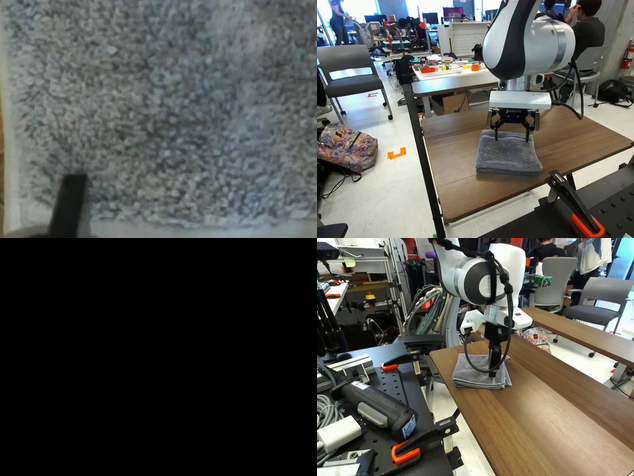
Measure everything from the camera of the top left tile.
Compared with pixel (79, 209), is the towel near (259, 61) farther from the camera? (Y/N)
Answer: Y
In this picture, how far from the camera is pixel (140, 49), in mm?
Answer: 166
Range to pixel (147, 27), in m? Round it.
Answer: 0.16
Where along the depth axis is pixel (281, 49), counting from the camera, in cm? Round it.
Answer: 17
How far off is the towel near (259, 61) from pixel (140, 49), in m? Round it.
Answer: 0.04
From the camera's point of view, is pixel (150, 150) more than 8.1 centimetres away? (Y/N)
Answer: Y
